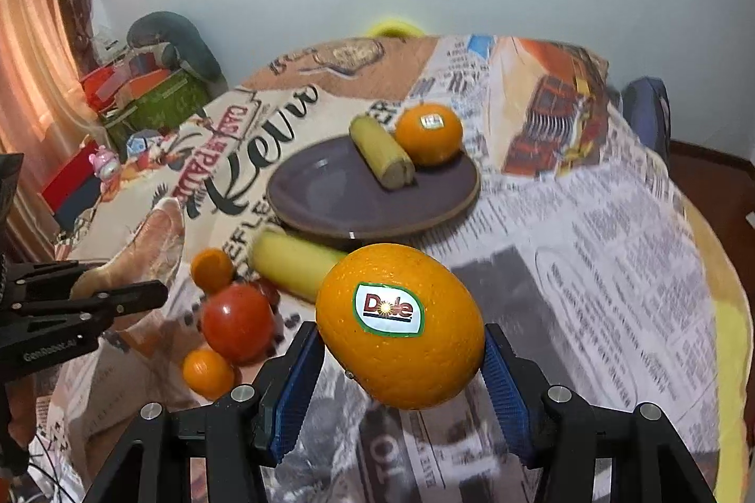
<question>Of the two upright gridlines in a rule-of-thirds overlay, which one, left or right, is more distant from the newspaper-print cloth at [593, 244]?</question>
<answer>Left.</answer>
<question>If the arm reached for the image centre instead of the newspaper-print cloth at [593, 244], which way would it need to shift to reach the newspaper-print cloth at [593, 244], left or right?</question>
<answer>Right.</answer>
